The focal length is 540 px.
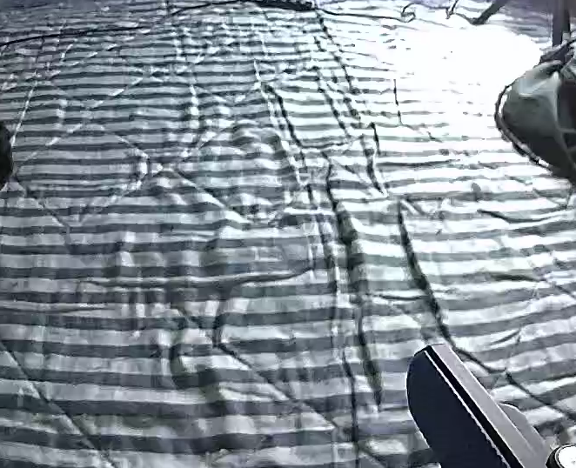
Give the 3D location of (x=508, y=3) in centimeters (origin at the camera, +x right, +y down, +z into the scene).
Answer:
(43.4, -41.4, 88.5)

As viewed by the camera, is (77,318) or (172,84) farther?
(172,84)

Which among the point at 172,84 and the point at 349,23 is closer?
the point at 172,84

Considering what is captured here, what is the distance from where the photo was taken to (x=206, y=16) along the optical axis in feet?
2.37

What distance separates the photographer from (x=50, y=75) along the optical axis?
58.3 centimetres

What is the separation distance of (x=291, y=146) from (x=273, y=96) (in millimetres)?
91

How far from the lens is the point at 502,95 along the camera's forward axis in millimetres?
626

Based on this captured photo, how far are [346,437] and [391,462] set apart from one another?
3.4 cm

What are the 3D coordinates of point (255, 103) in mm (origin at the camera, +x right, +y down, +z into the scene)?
(-33, -139, 565)

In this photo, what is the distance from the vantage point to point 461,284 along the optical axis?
41.3cm

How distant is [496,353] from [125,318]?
0.27 m

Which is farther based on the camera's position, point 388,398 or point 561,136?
point 561,136

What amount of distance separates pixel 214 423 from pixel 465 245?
0.836 feet

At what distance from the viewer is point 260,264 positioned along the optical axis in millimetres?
408

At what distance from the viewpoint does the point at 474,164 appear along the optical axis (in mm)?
524

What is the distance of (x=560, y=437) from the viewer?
324 millimetres

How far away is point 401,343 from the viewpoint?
14.63 inches
